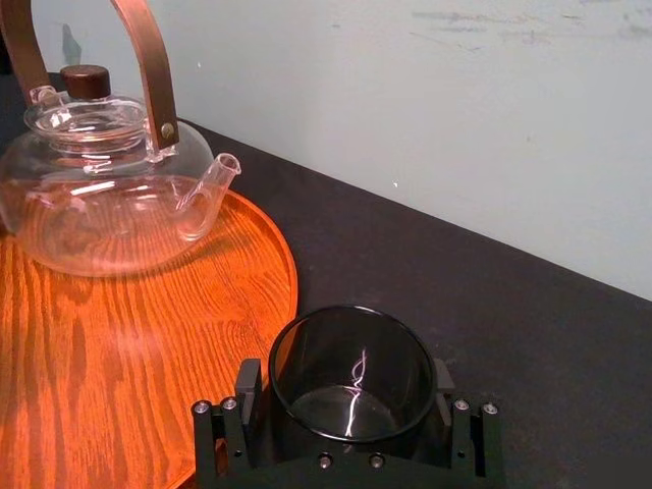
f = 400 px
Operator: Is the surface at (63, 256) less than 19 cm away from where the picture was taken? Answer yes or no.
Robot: No
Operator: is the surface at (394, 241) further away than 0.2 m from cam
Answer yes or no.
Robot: Yes
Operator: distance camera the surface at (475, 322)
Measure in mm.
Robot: 260 mm
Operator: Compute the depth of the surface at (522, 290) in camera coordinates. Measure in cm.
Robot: 29.0 cm
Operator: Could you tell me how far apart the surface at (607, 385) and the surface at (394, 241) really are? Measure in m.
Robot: 0.171 m
